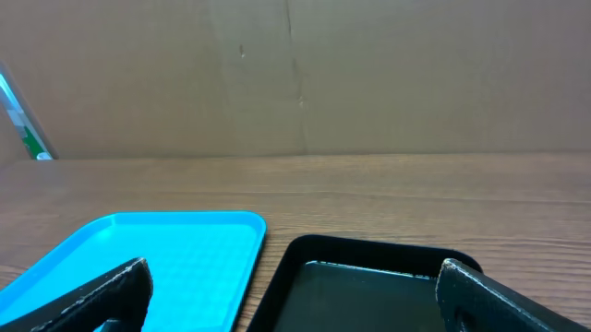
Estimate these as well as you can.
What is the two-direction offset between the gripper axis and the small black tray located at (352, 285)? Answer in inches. Move 2.4 in to the right and 6.9 in down.
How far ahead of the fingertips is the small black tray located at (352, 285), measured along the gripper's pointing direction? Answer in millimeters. Close to 163 mm.
